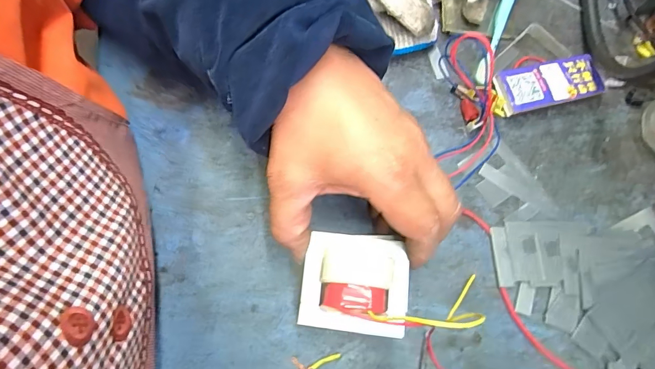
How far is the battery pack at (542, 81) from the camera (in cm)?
32.5
